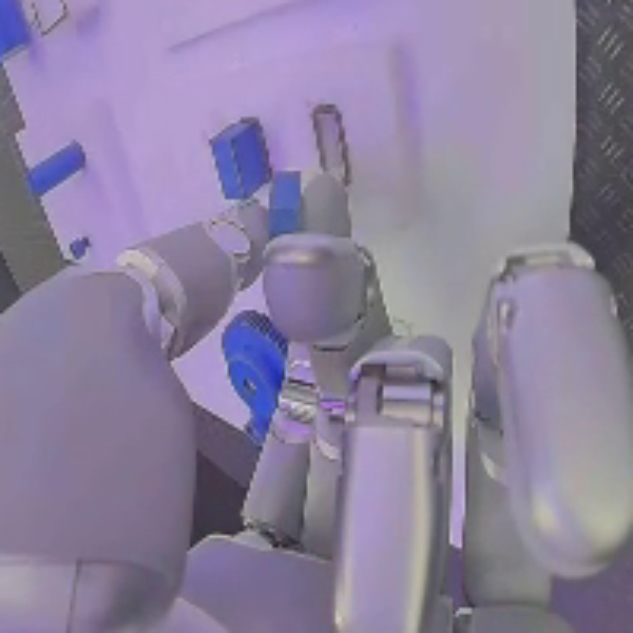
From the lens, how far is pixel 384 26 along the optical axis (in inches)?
4.72

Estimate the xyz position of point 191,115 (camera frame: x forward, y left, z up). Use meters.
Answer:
(0.179, 0.055, 0.073)

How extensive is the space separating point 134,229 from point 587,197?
0.776 feet

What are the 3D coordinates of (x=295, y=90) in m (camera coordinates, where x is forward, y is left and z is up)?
(0.141, 0.006, 0.063)

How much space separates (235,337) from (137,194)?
92mm

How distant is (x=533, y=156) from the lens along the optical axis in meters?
0.117

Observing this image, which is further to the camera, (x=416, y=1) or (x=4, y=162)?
(x=4, y=162)

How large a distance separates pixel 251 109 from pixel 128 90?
0.293ft

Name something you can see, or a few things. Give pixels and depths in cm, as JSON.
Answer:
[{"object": "small blue peg", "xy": [251, 371], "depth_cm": 23.4}]

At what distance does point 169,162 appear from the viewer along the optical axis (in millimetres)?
206

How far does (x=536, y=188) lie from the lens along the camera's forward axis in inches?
4.76

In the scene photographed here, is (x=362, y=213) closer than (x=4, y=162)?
Yes

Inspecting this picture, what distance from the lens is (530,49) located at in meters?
0.103

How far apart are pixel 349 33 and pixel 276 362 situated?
13.6 centimetres

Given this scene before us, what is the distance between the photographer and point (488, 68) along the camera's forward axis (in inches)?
4.38

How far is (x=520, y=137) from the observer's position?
0.116m

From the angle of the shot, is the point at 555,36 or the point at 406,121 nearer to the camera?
the point at 555,36

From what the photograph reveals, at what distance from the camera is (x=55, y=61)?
0.223m
